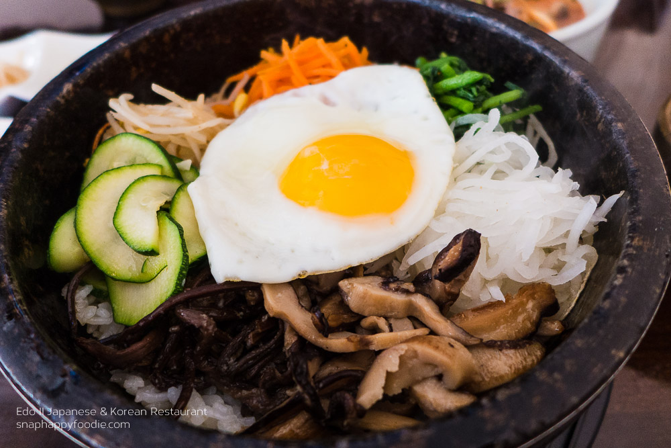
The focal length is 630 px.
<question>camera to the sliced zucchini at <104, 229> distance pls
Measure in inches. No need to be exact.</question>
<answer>8</answer>
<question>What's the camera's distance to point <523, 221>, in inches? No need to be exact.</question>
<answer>8</answer>
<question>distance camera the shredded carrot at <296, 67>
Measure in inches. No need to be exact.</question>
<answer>11</answer>
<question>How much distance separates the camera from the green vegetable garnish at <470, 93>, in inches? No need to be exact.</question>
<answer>10</answer>
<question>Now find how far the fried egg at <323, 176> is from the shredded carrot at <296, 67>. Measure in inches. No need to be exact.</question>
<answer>3</answer>
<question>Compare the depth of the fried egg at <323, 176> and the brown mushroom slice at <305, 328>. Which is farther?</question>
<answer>fried egg</answer>
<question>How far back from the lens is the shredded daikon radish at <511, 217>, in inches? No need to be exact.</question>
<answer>8</answer>
